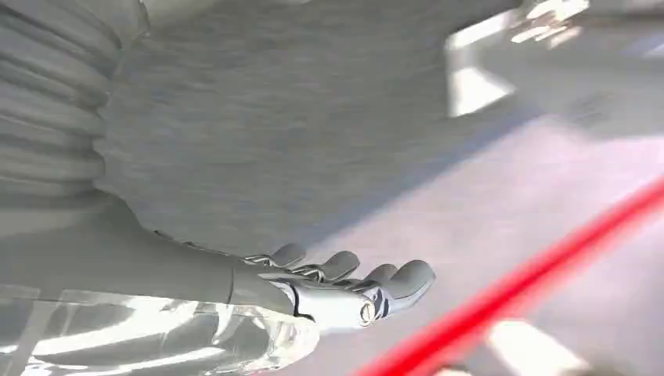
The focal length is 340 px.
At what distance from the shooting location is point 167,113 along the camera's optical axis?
97.7 cm

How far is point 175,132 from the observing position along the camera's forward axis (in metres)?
1.006

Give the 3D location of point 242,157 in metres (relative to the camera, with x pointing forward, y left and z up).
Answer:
(1.126, 0.299, 0.108)

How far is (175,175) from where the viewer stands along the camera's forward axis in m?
1.056

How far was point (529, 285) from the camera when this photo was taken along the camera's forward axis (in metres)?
0.583

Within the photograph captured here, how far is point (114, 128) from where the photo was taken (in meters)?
0.935

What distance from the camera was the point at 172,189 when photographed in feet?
3.509

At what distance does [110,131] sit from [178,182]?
0.233 meters

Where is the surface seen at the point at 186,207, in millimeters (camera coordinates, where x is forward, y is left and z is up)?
(1110, 479, -58)

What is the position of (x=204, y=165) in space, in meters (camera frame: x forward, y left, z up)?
(1.083, 0.409, 0.079)

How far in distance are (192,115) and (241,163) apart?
216mm

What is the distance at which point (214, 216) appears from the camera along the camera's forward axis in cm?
116.4

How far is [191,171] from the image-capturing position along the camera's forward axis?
3.509 ft

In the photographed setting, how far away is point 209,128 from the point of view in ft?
3.419
